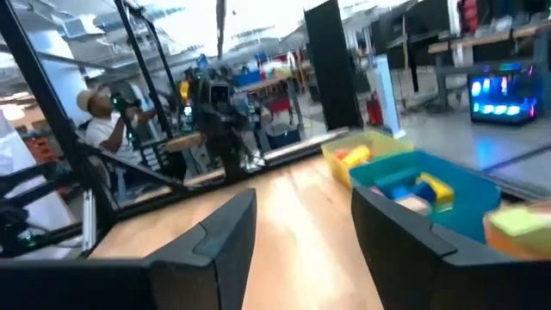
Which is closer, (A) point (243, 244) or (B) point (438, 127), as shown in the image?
(A) point (243, 244)

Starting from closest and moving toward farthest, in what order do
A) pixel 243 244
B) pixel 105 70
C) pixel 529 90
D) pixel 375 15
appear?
pixel 243 244 → pixel 529 90 → pixel 375 15 → pixel 105 70

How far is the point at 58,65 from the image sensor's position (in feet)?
11.20

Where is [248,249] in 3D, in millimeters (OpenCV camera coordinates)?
(-8, 30, 87)

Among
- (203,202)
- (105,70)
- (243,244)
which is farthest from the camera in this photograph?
(105,70)

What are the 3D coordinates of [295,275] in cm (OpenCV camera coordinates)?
(2.6, 15.0, 34.2)

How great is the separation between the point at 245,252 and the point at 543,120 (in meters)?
3.26

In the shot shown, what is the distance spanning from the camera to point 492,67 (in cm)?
267.5

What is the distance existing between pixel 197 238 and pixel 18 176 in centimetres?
100.6

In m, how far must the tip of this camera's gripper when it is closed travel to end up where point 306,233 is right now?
0.33

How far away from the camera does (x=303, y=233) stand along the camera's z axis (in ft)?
1.38

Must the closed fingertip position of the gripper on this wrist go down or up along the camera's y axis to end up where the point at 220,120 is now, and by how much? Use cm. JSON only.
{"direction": "up", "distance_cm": 9.0}

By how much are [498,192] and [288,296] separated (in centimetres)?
25.1

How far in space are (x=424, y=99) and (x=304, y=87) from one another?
163.2cm

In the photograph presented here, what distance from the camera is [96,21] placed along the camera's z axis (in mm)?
3586

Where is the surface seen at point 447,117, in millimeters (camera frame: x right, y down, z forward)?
(1932, -404, 3099)

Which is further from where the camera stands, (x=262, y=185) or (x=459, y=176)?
(x=262, y=185)

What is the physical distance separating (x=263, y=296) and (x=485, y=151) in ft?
7.97

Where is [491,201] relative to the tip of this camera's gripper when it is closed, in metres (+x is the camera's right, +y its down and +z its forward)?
(0.218, 0.031, 0.182)

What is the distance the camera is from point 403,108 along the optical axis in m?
3.89

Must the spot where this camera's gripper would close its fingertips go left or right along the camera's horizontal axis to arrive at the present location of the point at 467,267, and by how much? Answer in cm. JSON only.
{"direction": "right", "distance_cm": 2.5}

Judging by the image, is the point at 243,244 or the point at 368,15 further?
the point at 368,15

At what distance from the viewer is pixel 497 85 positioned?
2.67 metres

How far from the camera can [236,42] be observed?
11.412 ft

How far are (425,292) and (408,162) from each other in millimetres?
435

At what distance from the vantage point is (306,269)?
0.35 metres

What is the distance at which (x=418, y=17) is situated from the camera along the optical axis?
3.26m
